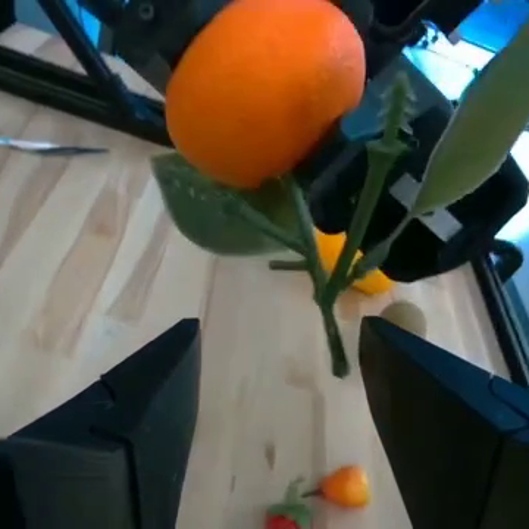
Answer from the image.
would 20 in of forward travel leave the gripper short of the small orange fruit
no
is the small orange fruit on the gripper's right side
yes
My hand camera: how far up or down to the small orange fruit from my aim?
9.0 in down
